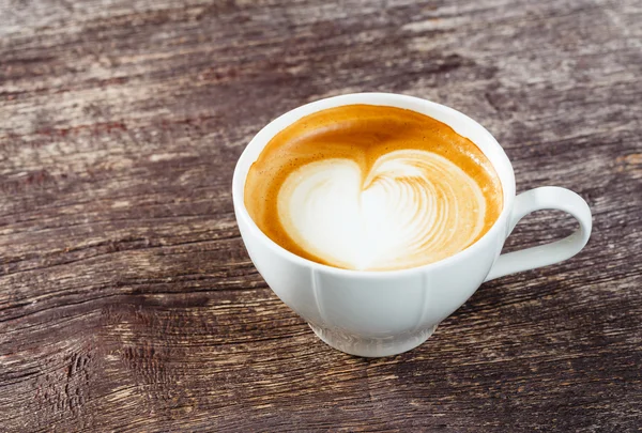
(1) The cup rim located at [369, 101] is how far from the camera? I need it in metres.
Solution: 0.46
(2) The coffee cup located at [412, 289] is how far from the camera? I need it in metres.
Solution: 0.40
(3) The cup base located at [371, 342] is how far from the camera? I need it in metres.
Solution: 0.44
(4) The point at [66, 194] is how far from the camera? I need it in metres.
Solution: 0.53
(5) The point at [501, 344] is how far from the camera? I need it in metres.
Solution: 0.45
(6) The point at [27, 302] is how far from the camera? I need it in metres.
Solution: 0.48
